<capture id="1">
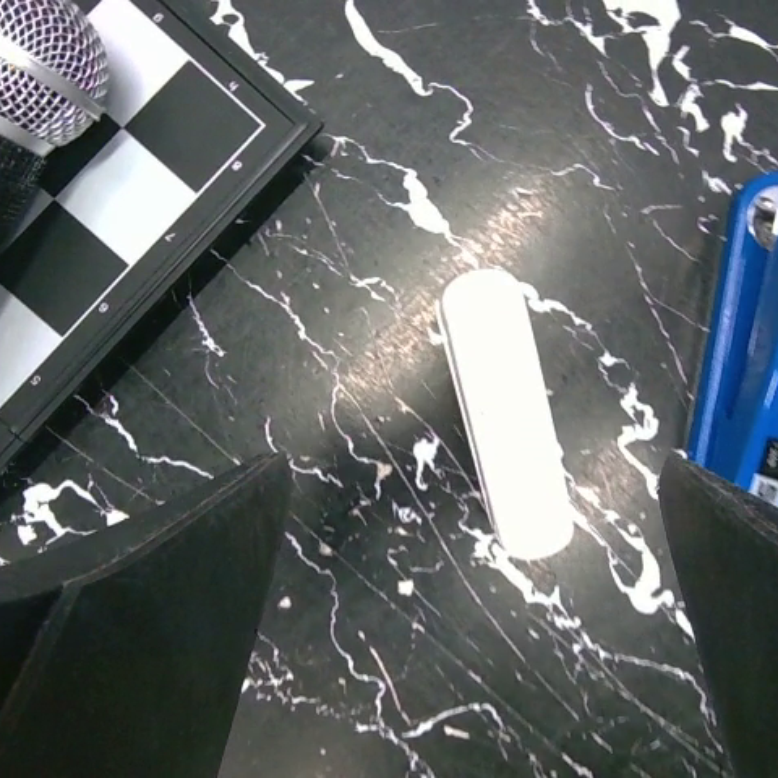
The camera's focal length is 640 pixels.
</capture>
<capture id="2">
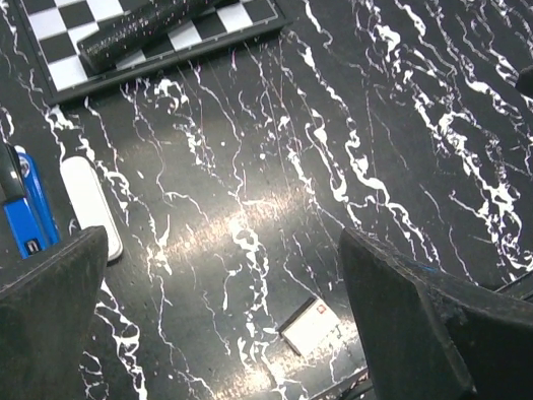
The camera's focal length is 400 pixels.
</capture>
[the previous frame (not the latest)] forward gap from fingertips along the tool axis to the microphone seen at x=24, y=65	11 cm
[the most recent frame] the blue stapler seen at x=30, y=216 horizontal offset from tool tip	left 19 cm
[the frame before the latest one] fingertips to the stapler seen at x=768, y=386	13 cm
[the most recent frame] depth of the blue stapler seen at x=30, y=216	38 cm
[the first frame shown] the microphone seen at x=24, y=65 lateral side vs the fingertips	left
